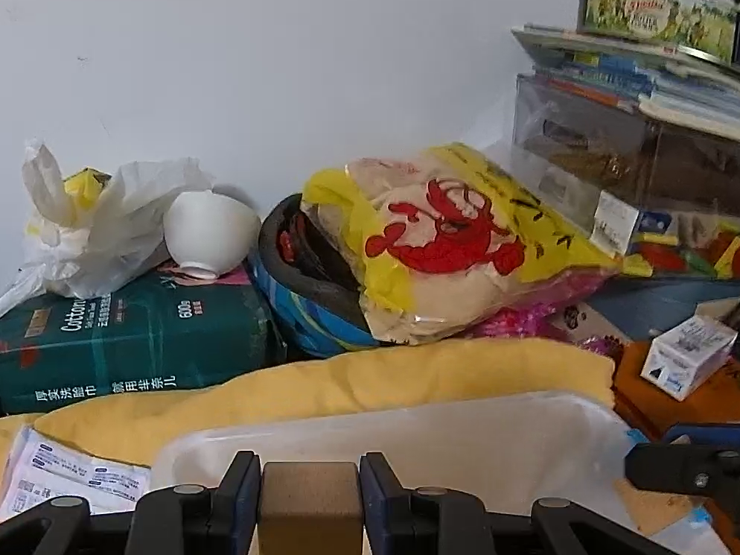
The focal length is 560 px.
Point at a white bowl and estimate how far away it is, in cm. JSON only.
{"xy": [210, 240], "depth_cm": 52.6}
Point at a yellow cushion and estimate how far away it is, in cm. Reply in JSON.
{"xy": [385, 385], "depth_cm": 47.4}
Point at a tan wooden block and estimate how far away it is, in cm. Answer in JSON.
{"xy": [310, 523], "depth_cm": 12.4}
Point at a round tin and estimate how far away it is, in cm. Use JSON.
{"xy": [690, 20], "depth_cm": 33.5}
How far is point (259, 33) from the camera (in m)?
0.535
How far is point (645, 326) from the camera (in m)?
0.532
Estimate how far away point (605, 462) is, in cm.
30.4
